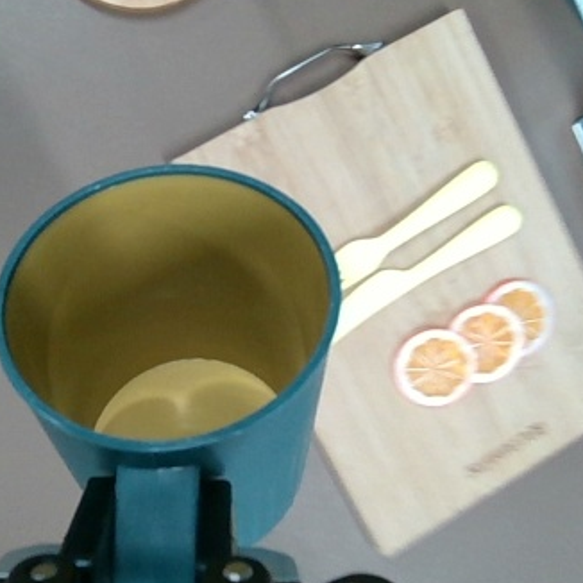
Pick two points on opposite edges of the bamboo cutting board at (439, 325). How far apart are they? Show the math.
Real size ≈ 32.9 cm
Endpoints: (322, 89), (515, 477)
Apparent size = √((515 - 322)² + (477 - 89)²) = 433 px
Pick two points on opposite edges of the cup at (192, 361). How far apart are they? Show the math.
Real size ≈ 10.2 cm
Endpoints: (105, 179), (271, 526)
Apparent size = √((271 - 105)² + (526 - 179)²) = 385 px
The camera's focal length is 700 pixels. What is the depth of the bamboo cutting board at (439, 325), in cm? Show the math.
Distance = focal length · real size / apparent size = 700 · 32.9 / 433 = 53.2 cm
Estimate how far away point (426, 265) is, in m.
0.498
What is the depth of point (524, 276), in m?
0.514
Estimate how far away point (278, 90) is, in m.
0.492
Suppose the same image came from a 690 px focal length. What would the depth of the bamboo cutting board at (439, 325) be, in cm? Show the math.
Distance = focal length · real size / apparent size = 690 · 32.9 / 433 = 52.4 cm
